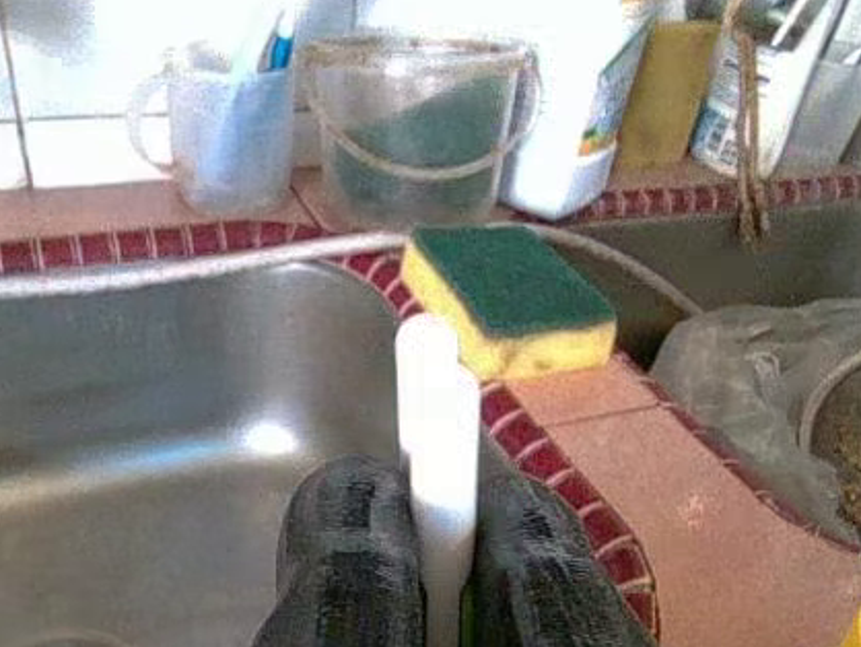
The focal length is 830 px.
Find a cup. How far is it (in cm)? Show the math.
Position in the image: (231, 118)
Opposite edges: (206, 212), (213, 56)
Size in pixels = sqrt((213 - 206)^2 + (212 - 56)^2) = 156 px
Physical size: about 8.0 cm
Distance from the camera = focal length * physical size / size in pixels = 830 * 8.0 / 156 = 42.6 cm
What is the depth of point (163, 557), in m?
0.487
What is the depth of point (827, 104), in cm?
59.4
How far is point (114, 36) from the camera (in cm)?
44.5
